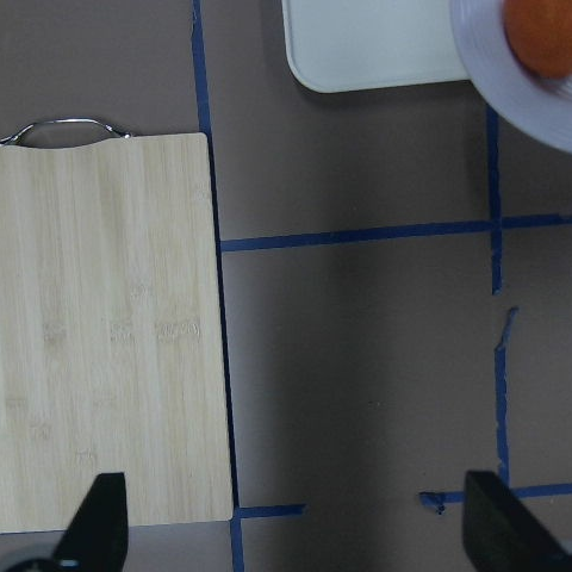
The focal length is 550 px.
Question: How far would my fingertips travel in a straight line to get to the orange?
Answer: 30.3 centimeters.

